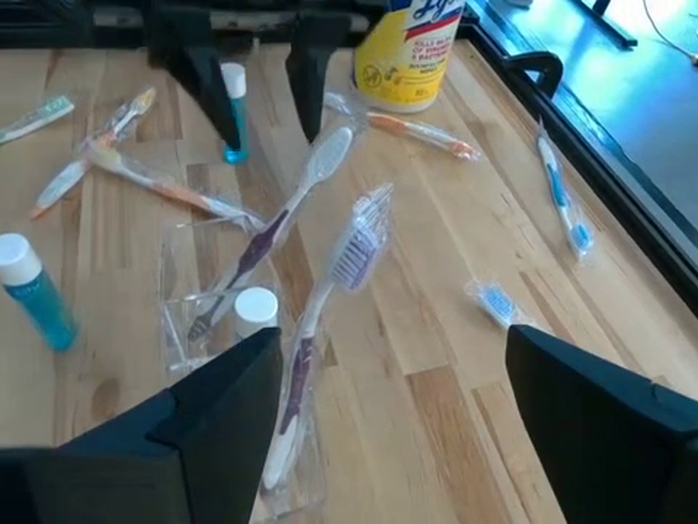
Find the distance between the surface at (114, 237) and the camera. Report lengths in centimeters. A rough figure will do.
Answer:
38
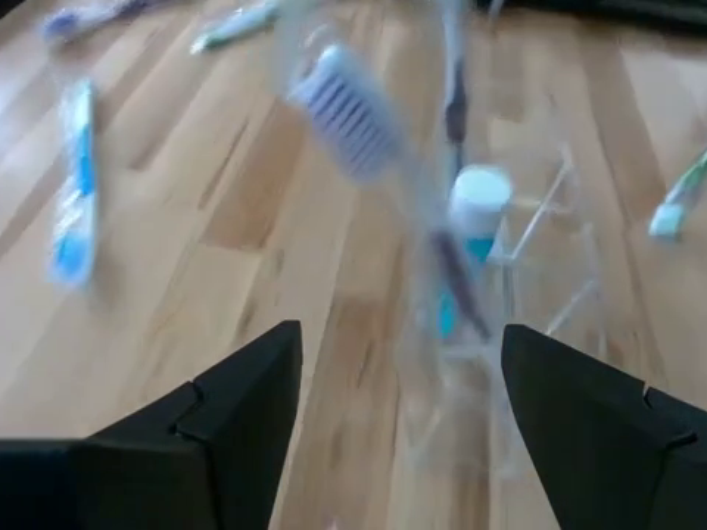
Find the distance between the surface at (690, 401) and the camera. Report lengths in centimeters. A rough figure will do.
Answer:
24
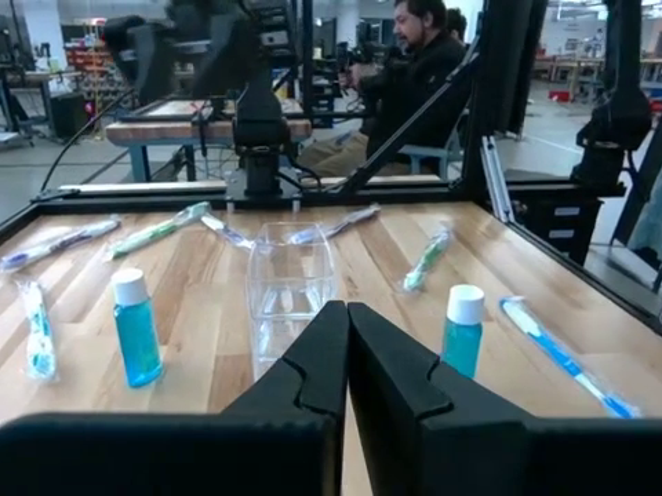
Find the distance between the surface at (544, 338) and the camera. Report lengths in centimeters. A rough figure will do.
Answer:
41
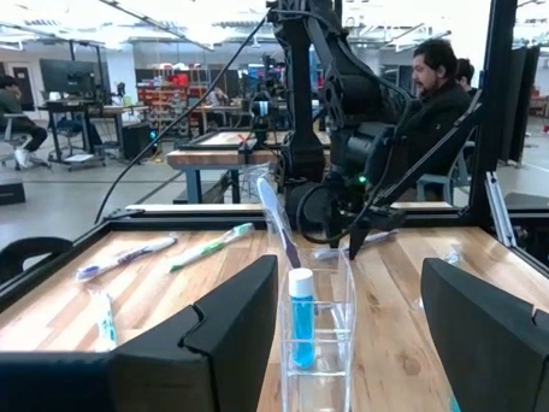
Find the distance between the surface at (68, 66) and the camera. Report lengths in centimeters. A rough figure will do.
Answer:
500
